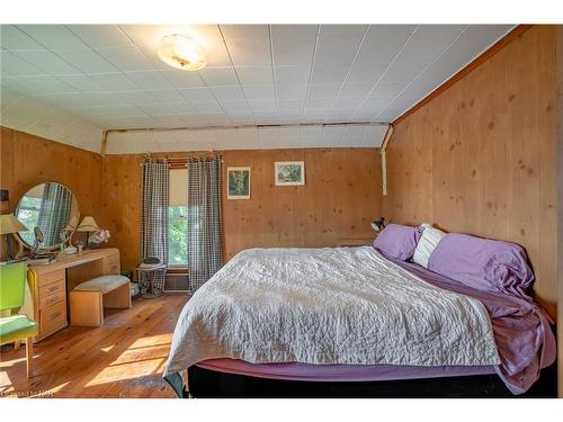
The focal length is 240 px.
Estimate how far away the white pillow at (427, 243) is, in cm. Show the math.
Endpoints: (435, 227), (416, 263)
True size ≈ 35.6 cm
Size in the image = √((435 - 416)² + (263 - 227)²) = 41 px
Depth = focal length · true size / size in the image = 240 · 35.6 / 41 = 208.4 cm
